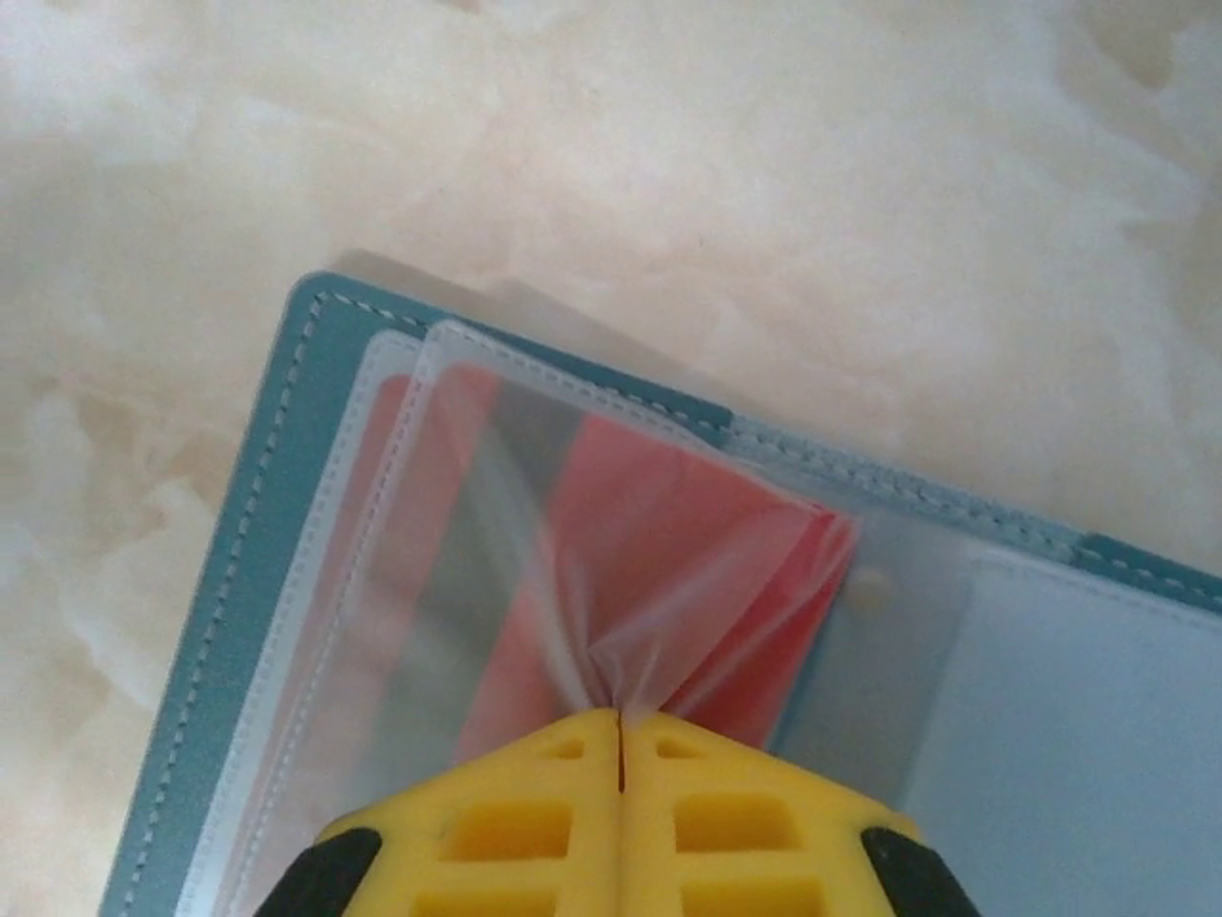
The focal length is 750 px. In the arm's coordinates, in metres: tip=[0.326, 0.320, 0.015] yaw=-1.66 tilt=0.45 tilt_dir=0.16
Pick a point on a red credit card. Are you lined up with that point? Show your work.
Red credit card: pixel (669, 516)
Going straight down, the gripper lands at: (621, 732)
Gap right in the image ≈ 0.005 m
Gap up in the image ≈ 0.029 m
Image right, in the arm's axes = (cos(yaw), sin(yaw)) = (cos(-1.66), sin(-1.66)) = (-0.089, -0.996)
Image up, in the arm's axes = (-sin(yaw), cos(yaw)) = (0.996, -0.089)
Move = gap right × image right + gap up × image up = 0.005 × (-0.089, -0.996) + 0.029 × (0.996, -0.089) = (0.028, -0.008) m
Target = tip + move = (0.326, 0.320) + (0.028, -0.008) = (0.354, 0.312) m
Distance to move = √(0.028² + (-0.008)²) = 0.029 m
Lined up (within 0.02 m)? 0.029 ≥ 0.02, so no
